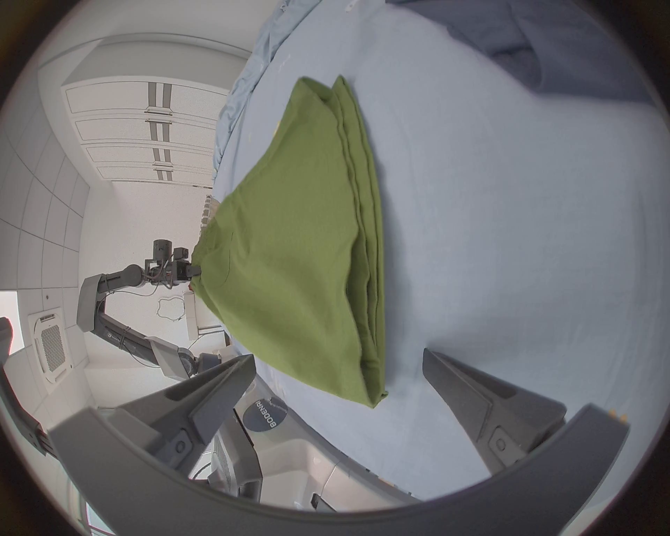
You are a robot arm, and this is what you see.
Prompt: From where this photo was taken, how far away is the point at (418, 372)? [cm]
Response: Looks like 8.9 centimetres.

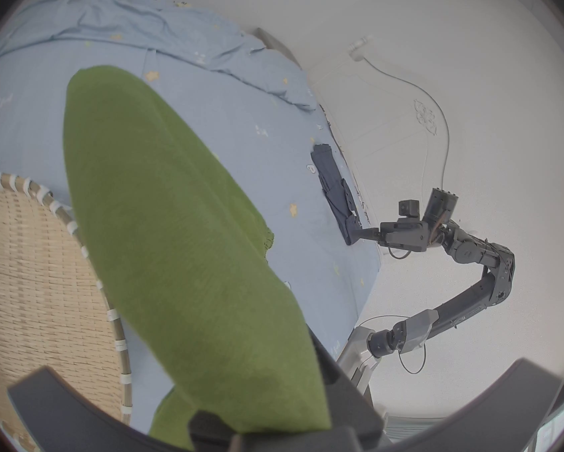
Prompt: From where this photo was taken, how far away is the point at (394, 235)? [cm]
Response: Looks like 29.2 centimetres.

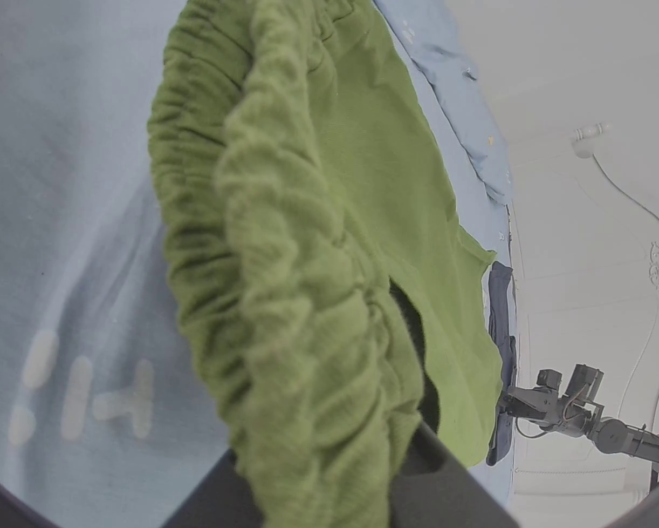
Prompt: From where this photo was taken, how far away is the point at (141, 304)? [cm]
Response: Looks like 8.5 centimetres.

